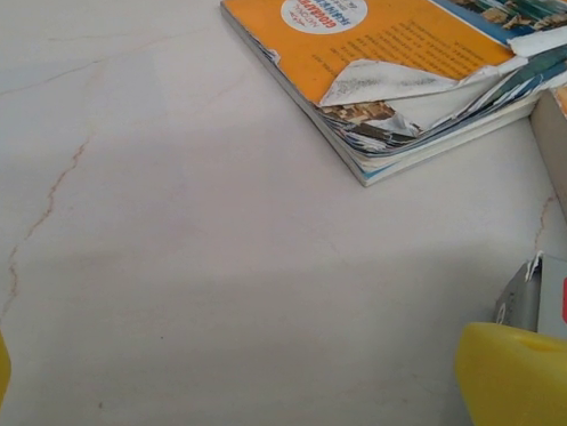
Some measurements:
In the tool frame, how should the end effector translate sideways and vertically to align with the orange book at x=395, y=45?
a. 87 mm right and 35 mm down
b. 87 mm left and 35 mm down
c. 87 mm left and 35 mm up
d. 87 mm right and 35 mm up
d

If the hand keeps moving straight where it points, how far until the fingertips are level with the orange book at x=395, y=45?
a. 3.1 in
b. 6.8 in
b

